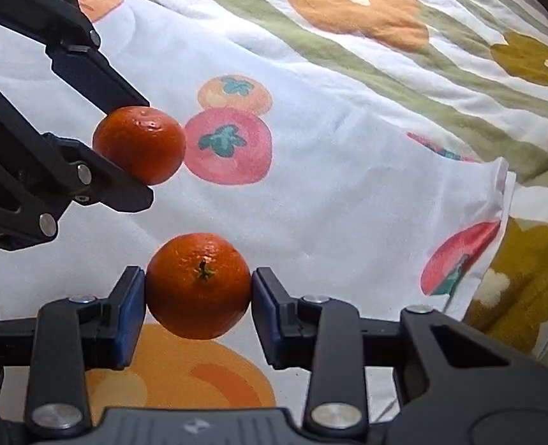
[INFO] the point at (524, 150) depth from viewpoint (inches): 24.2
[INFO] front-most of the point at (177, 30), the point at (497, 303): point at (177, 30)
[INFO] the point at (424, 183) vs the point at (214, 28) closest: point at (424, 183)
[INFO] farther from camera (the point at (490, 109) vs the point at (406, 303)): point at (490, 109)
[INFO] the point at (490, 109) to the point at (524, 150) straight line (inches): 3.6
